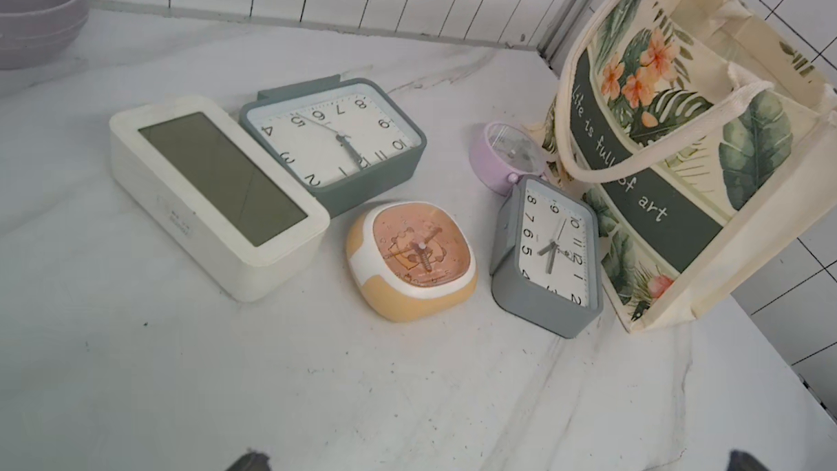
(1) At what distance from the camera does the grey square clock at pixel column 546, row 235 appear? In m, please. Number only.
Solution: 0.461
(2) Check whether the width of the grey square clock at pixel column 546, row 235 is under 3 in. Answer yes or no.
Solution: no
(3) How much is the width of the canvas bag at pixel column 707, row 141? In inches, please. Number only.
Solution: 11.2
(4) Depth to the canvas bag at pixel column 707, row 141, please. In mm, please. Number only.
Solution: 402
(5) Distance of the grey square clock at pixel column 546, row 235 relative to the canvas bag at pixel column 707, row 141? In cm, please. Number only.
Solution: 16.3
